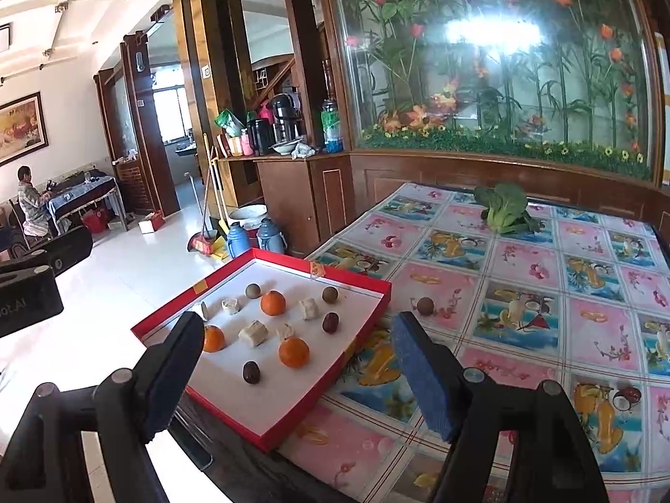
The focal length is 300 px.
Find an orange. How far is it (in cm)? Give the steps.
Position in the image: (294, 352)
Edge pixels: (278, 352), (309, 352)
Apparent size = 309 − 278 = 31 px
Physical size ≈ 3.2 cm
Depth = focal length × physical size ÷ apparent size = 300 × 3.2 ÷ 31 = 31.0 cm
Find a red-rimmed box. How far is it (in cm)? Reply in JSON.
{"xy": [265, 413], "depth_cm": 24.9}
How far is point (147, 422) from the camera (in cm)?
6.1
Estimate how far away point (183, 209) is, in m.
3.696
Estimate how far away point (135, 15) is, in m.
2.323
